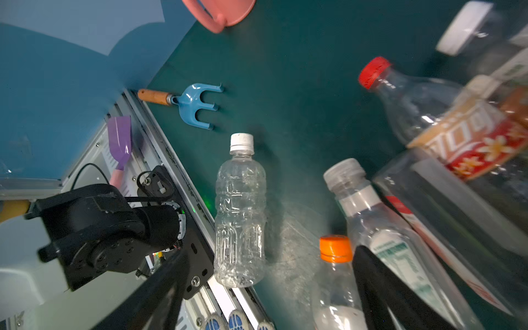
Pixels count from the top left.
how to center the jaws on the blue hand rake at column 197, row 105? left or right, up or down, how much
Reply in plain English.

The end effector points straight at the blue hand rake at column 197, row 105 after shifting 118 millimeters left and 9 millimeters up.

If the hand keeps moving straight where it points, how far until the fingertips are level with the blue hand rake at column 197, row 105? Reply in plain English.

In the pointing direction, the distance still to close between the jaws and the blue hand rake at column 197, row 105 is 264 millimeters.

